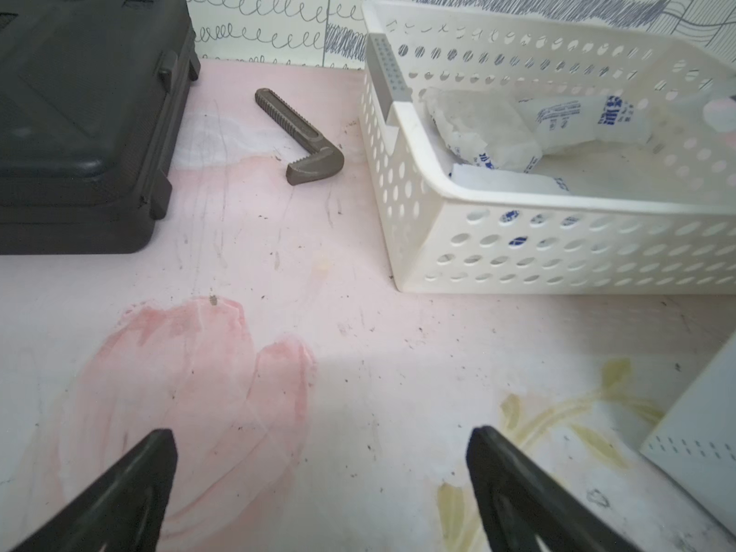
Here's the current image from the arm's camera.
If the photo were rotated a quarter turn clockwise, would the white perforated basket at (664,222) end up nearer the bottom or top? bottom
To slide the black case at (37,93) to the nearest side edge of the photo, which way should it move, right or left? left
